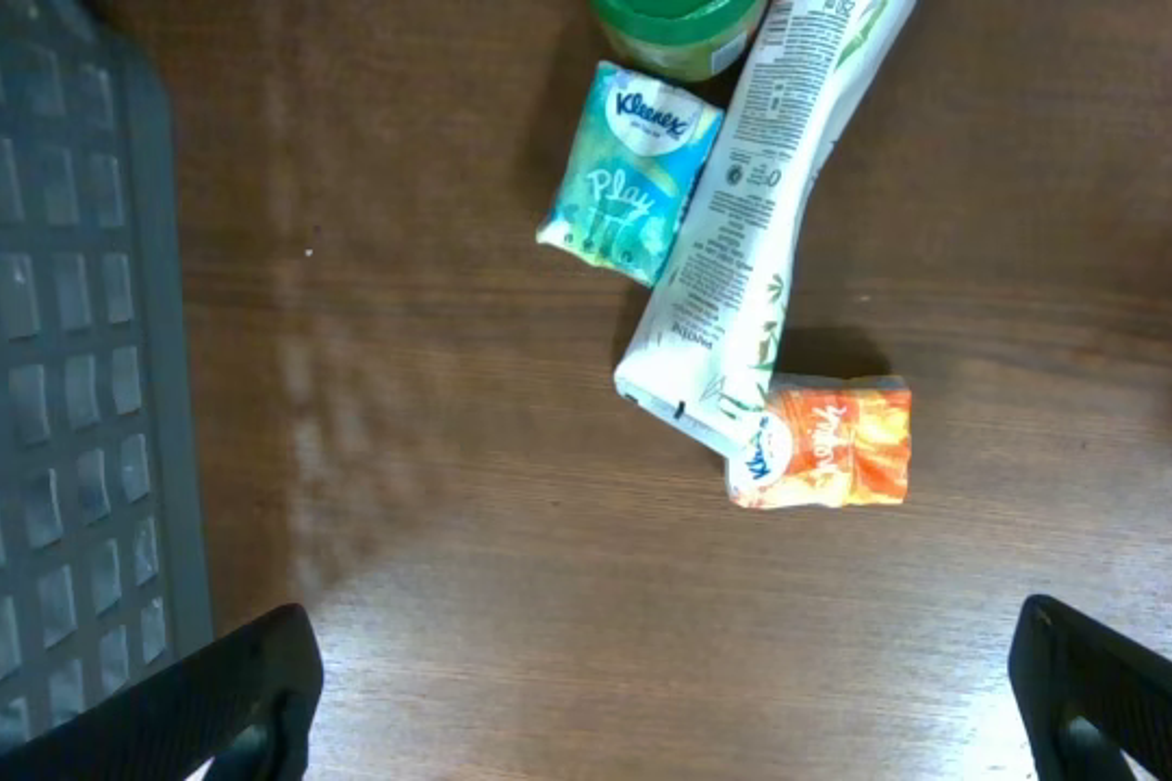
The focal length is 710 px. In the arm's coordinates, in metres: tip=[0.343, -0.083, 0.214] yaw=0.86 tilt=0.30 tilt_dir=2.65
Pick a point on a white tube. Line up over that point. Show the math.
White tube: pixel (695, 367)
Going straight down, the gripper lands at: (701, 402)
Error right in the image ≈ -0.003 m
Error up in the image ≈ 0.014 m
Image right, in the arm's axes = (cos(yaw), sin(yaw)) = (cos(0.86), sin(0.86)) = (0.652, 0.758)
Image up, in the arm's axes = (-sin(yaw), cos(yaw)) = (-0.758, 0.652)
Move = error right × image right + error up × image up = -0.003 × (0.652, 0.758) + 0.014 × (-0.758, 0.652) = (-0.013, 0.007) m
Goal = tip + move = (0.343, -0.083) + (-0.013, 0.007) = (0.330, -0.076) m
Length of the move = √((-0.013)² + 0.007²) = 0.015 m
Lined up already (within 0.02 m)? 0.015 < 0.02, so yes
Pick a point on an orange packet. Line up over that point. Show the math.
Orange packet: pixel (825, 456)
Going straight down, the gripper lands at: (701, 402)
Error right in the image ≈ 0.052 m
Error up in the image ≈ -0.024 m
Image right, in the arm's axes = (cos(yaw), sin(yaw)) = (cos(0.86), sin(0.86)) = (0.652, 0.758)
Image up, in the arm's axes = (-sin(yaw), cos(yaw)) = (-0.758, 0.652)
Move = error right × image right + error up × image up = 0.052 × (0.652, 0.758) + (-0.024) × (-0.758, 0.652) = (0.052, 0.024) m
Goal = tip + move = (0.343, -0.083) + (0.052, 0.024) = (0.395, -0.059) m
Length of the move = √(0.052² + 0.024²) = 0.057 m
Lined up already (within 0.02 m)? 0.057 ≥ 0.02, so no
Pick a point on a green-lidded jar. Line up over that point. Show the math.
Green-lidded jar: pixel (680, 35)
Going straight down, the gripper lands at: (701, 402)
Error right in the image ≈ -0.008 m
Error up in the image ≈ 0.125 m
Image right, in the arm's axes = (cos(yaw), sin(yaw)) = (cos(0.86), sin(0.86)) = (0.652, 0.758)
Image up, in the arm's axes = (-sin(yaw), cos(yaw)) = (-0.758, 0.652)
Move = error right × image right + error up × image up = -0.008 × (0.652, 0.758) + 0.125 × (-0.758, 0.652) = (-0.100, 0.075) m
Goal = tip + move = (0.343, -0.083) + (-0.100, 0.075) = (0.243, -0.008) m
Length of the move = √((-0.100)² + 0.075²) = 0.125 m
Lined up already (within 0.02 m)? 0.125 ≥ 0.02, so no
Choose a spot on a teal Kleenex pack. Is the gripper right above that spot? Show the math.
Teal Kleenex pack: pixel (647, 131)
Going straight down, the gripper lands at: (701, 402)
Error right in the image ≈ -0.022 m
Error up in the image ≈ 0.104 m
Image right, in the arm's axes = (cos(yaw), sin(yaw)) = (cos(0.86), sin(0.86)) = (0.652, 0.758)
Image up, in the arm's axes = (-sin(yaw), cos(yaw)) = (-0.758, 0.652)
Move = error right × image right + error up × image up = -0.022 × (0.652, 0.758) + 0.104 × (-0.758, 0.652) = (-0.093, 0.051) m
Goal = tip + move = (0.343, -0.083) + (-0.093, 0.051) = (0.250, -0.032) m
Length of the move = √((-0.093)² + 0.051²) = 0.106 m
Lined up (within 0.02 m)? 0.106 ≥ 0.02, so no
